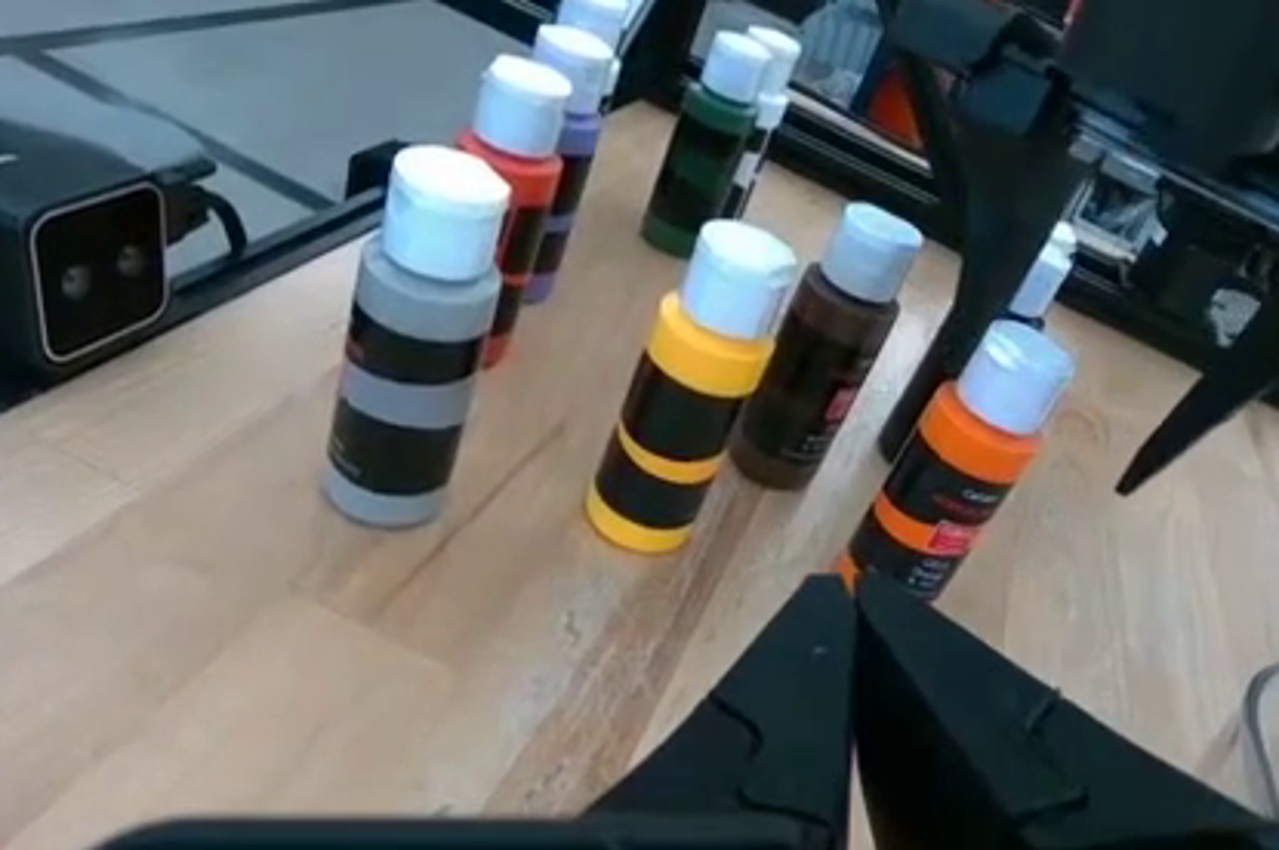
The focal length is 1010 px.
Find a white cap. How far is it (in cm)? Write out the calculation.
Pixel: (738, 278)
Edge pixels: (721, 334), (756, 229)
Apparent size = √((756 − 721)² + (334 − 229)²) = 111 px
True size ≈ 2.9 cm
Depth = focal length × true size ÷ apparent size = 1010 × 2.9 ÷ 111 = 26.4 cm
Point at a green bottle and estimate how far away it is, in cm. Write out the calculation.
Pixel: (719, 103)
Edge pixels: (667, 249), (746, 39)
Apparent size = √((746 − 667)² + (249 − 39)²) = 224 px
True size ≈ 9.9 cm
Depth = focal length × true size ÷ apparent size = 1010 × 9.9 ÷ 224 = 44.6 cm
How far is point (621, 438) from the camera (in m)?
0.29
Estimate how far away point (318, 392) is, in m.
0.30
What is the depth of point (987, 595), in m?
0.35
